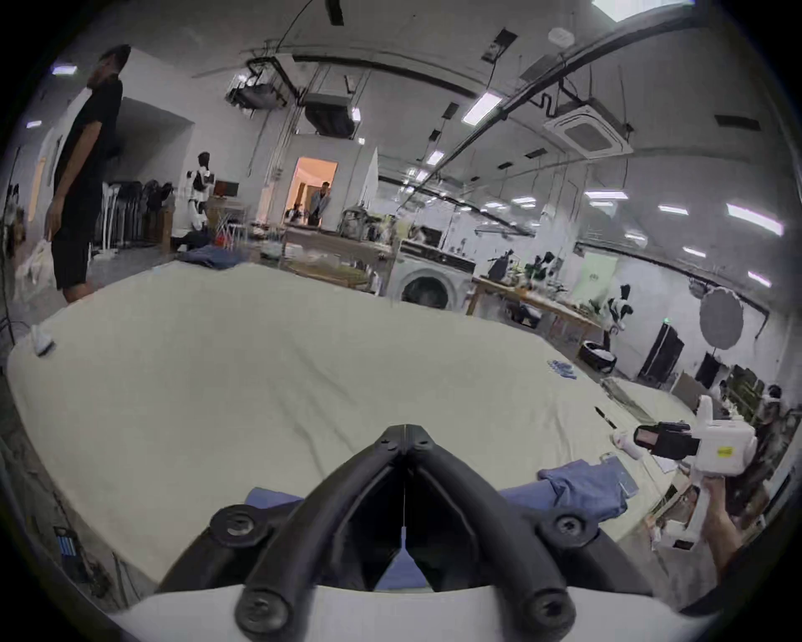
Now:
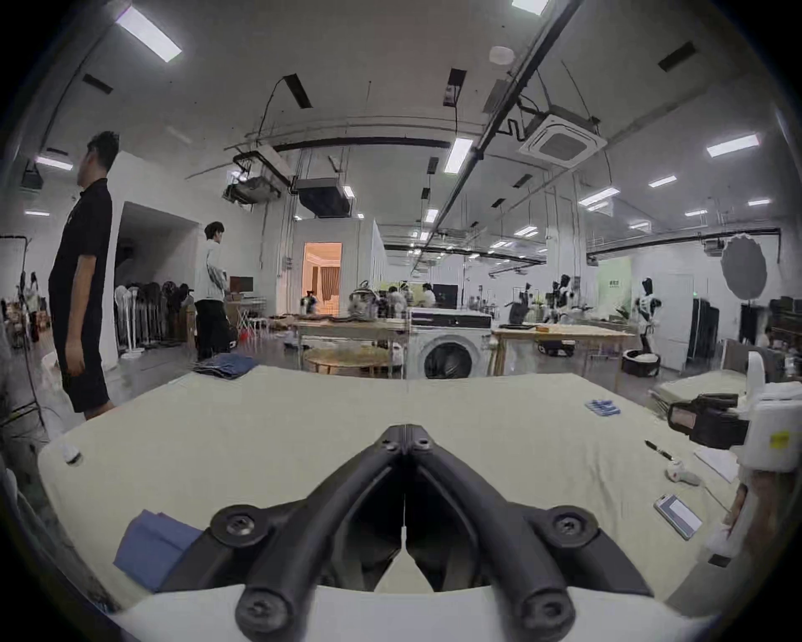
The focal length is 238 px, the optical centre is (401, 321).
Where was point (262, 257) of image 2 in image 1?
[252, 164]
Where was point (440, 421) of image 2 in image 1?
[421, 337]
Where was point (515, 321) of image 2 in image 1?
[494, 277]
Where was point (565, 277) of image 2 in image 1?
[550, 255]
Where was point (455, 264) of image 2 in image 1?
[445, 211]
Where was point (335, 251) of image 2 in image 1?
[328, 170]
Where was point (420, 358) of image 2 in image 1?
[401, 284]
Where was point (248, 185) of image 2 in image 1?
[254, 90]
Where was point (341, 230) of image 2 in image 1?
[339, 151]
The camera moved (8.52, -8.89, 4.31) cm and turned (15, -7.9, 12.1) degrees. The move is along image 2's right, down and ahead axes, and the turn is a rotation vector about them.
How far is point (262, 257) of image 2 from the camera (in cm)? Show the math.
In image 1: (252, 164)
Lens distortion: too large to triangulate
Depth ≈ 556.8 cm
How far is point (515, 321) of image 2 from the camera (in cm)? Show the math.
In image 1: (494, 277)
Lens distortion: too large to triangulate
Depth ≈ 218.0 cm
